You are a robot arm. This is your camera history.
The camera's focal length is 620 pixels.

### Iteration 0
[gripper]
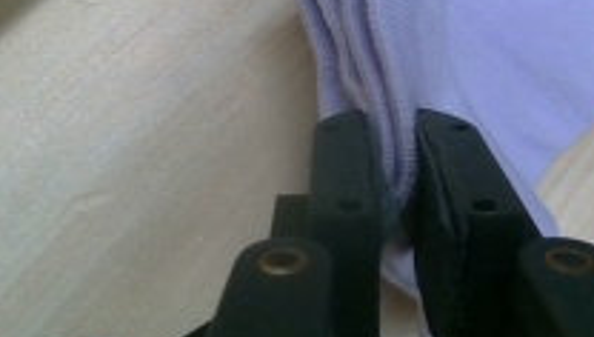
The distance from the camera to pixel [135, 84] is 5 inches.

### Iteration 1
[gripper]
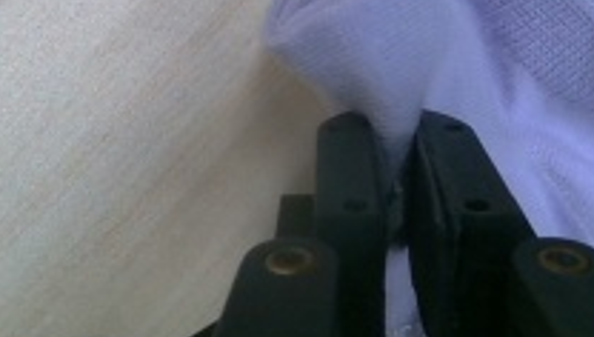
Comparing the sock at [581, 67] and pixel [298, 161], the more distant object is pixel [298, 161].
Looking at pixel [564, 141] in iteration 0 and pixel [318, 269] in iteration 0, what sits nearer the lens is pixel [318, 269] in iteration 0.
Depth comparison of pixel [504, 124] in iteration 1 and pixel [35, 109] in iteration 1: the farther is pixel [35, 109] in iteration 1.
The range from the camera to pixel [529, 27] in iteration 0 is 6 inches.
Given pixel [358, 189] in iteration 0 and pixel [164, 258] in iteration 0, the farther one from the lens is pixel [164, 258] in iteration 0.
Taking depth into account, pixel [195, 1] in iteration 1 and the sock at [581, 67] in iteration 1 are 3 inches apart.
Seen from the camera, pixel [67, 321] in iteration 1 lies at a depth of 5 inches.
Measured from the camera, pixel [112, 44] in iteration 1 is 5 inches away.
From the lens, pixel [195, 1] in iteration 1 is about 5 inches away.
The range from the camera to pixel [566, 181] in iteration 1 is 4 inches.
